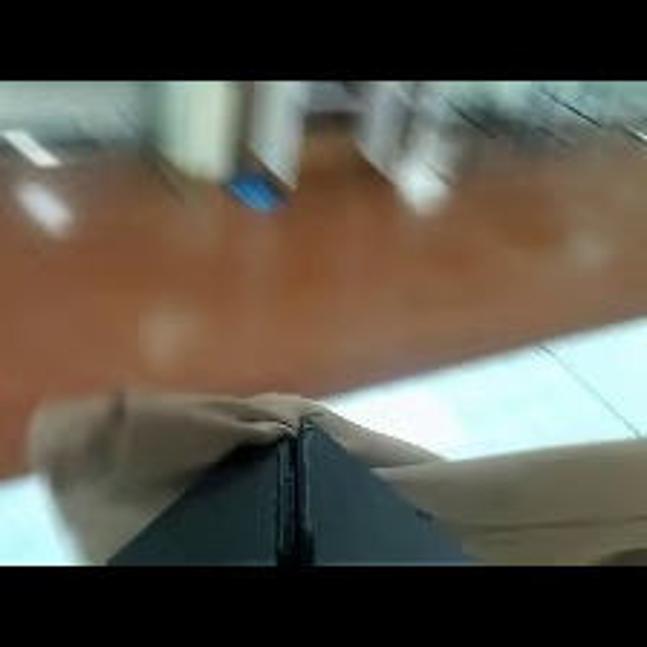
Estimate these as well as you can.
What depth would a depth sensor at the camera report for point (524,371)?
The distance from the camera to point (524,371) comes out to 113.0 centimeters.
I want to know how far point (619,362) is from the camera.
In this image, the depth of point (619,362) is roughly 119.4 centimeters.
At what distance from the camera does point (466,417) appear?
Looking through the camera, point (466,417) is about 101.9 centimeters away.
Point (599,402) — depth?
Looking through the camera, point (599,402) is about 109.6 centimeters away.
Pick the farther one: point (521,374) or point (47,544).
Of point (521,374) and point (47,544), the one farther from the camera is point (521,374).
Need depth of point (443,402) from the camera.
Seen from the camera, point (443,402) lies at a depth of 103.5 centimeters.
